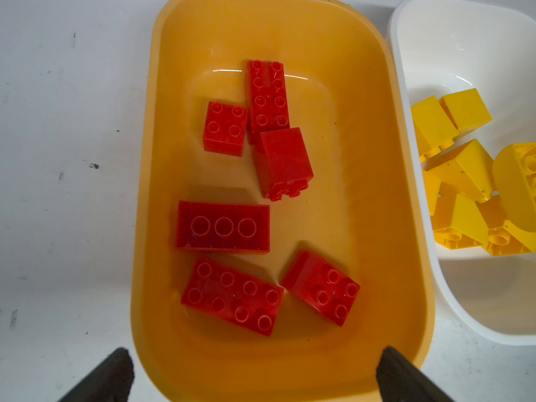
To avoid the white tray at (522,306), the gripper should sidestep left.
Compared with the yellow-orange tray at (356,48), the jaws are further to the left in the image.
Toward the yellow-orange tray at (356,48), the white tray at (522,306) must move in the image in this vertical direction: up.
